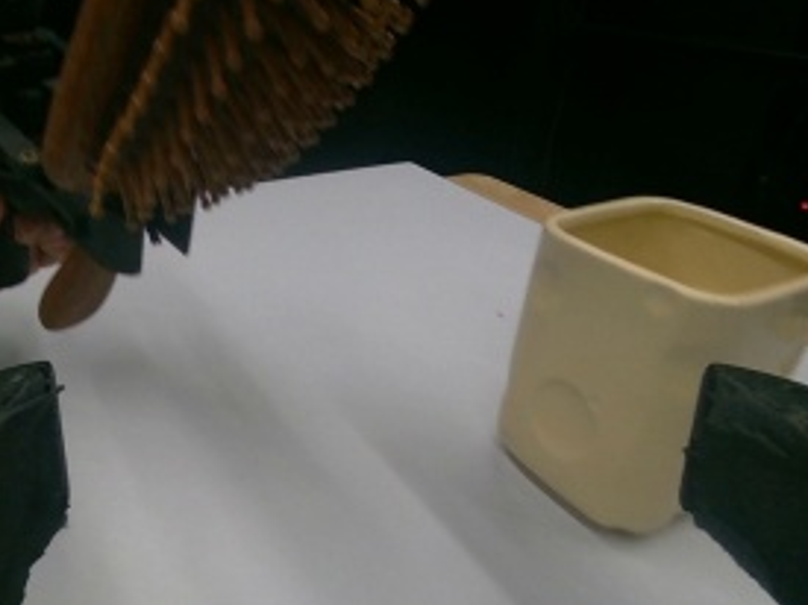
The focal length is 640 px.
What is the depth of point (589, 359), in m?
0.231
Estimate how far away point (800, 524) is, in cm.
7.2
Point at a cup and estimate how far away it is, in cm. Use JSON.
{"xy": [674, 289], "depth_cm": 19.7}
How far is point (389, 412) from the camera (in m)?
0.319
